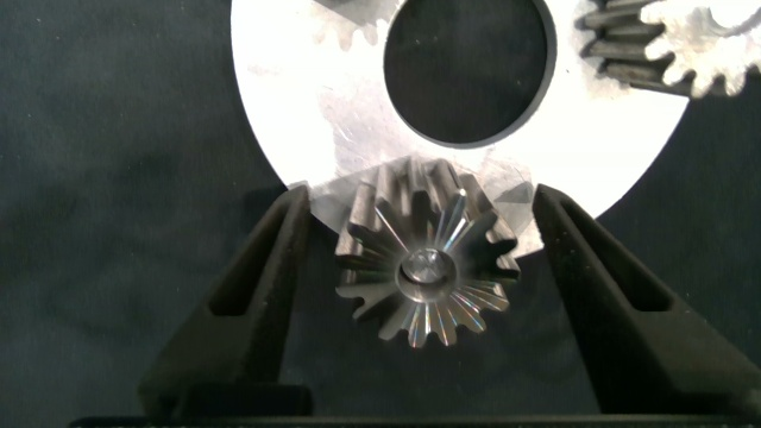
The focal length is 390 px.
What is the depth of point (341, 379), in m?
0.17
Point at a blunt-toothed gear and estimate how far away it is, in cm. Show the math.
Pixel: (426, 241)
Edge pixels: (337, 255), (510, 250)
Apparent size = √((510 − 337)² + (255 − 250)²) = 173 px
Actual size ≈ 4.5 cm
Depth = focal length × actual size ÷ apparent size = 390 × 4.5 ÷ 173 = 10.1 cm
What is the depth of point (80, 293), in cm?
15.4
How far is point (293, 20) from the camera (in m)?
0.11
